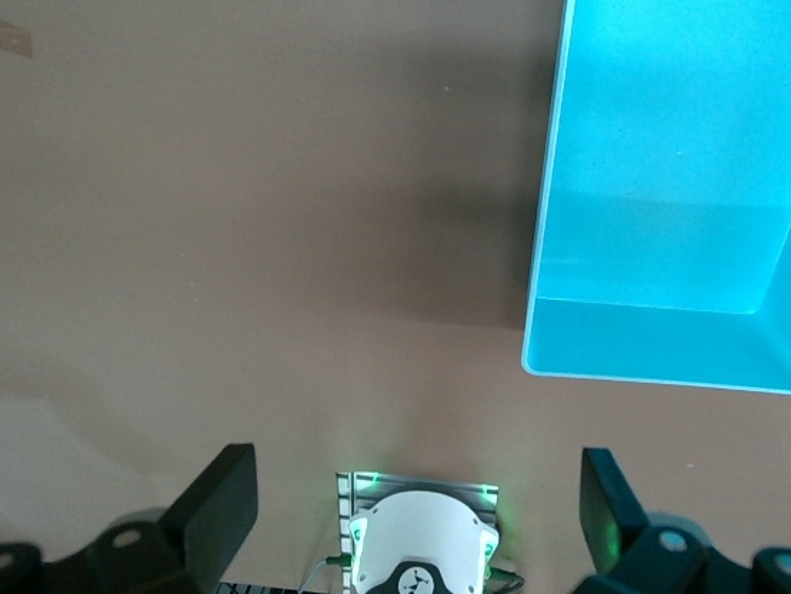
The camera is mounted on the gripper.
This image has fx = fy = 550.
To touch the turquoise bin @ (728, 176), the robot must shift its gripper two hundred thirty-nine millimetres to the right, ninety-five millimetres up and three hundred eight millimetres forward.
